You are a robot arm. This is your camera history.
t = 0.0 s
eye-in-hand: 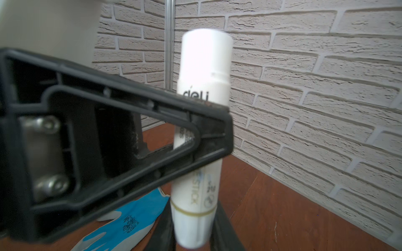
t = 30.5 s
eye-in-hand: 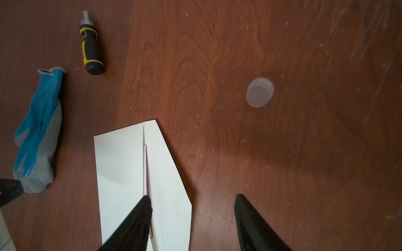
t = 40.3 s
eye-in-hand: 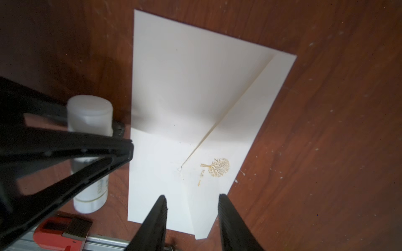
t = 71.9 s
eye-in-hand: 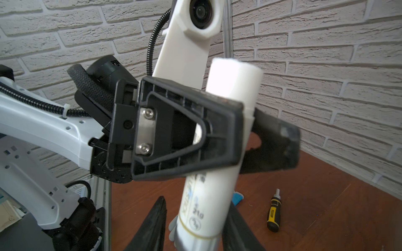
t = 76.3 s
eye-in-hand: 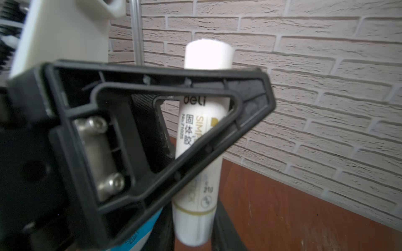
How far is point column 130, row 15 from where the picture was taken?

65 cm.

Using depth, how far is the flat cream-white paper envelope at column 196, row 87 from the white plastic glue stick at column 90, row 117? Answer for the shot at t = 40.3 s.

7 cm.

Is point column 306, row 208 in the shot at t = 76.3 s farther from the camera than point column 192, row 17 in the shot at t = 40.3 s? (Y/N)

Y.

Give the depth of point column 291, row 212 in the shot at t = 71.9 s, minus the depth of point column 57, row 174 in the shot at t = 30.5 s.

11 cm.

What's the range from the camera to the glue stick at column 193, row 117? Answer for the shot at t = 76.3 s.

6 cm.

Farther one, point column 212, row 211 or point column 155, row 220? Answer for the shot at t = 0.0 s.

Point column 155, row 220.

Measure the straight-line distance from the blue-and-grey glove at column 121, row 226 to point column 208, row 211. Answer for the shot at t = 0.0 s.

36 cm.

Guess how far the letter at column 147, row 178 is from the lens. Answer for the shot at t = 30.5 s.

21 cm.

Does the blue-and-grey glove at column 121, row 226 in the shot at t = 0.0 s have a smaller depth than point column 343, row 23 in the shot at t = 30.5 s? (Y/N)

N.

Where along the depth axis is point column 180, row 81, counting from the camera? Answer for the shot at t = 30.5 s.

20 cm.

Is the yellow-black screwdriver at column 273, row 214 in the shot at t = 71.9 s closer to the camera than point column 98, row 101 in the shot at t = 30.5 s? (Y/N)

N.

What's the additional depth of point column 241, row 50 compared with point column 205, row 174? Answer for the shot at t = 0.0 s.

46 cm.

